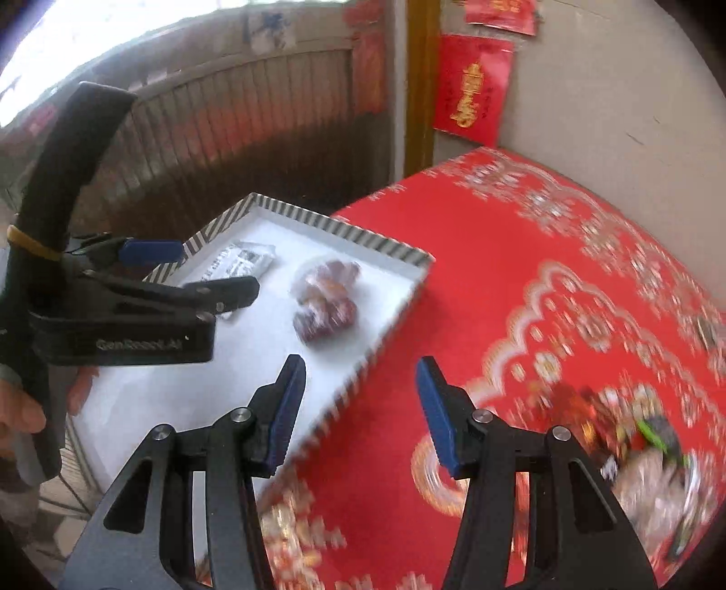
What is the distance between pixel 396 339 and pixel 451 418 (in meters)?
0.138

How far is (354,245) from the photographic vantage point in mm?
254

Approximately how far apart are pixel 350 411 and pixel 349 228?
0.153 m

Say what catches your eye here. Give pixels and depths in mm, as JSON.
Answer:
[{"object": "red flowered cloth", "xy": [499, 295], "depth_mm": 237}]

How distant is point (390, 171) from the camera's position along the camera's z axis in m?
0.671

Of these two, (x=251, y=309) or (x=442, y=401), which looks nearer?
(x=442, y=401)

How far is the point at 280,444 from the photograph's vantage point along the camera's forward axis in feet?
0.244

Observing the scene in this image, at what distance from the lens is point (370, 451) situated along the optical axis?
161 mm

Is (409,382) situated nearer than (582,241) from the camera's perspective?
Yes

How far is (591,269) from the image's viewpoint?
0.835ft

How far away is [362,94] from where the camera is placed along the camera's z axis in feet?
1.529

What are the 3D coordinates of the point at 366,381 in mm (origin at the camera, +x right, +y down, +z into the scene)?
(5, 60, 192)

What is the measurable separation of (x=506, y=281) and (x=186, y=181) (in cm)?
45.3

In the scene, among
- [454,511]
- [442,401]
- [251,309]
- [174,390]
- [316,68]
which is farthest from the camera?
[316,68]

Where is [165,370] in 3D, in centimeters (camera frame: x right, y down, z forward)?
(-16.9, 6.4, 19.5)

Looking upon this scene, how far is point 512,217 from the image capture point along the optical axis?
31.6 centimetres

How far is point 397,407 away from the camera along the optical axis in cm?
18.0

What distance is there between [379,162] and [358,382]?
0.592 metres
